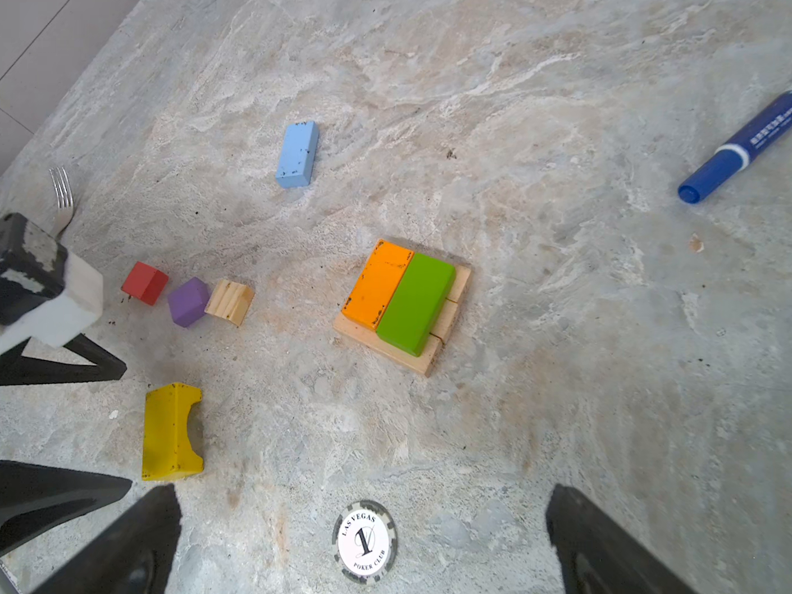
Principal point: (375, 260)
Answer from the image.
Query: Tell me the x, y, z offset in millimeters from the gripper's fingertips to the poker chip, along camera axes x right, y down, z forward.
Result: (5, 89, 134)
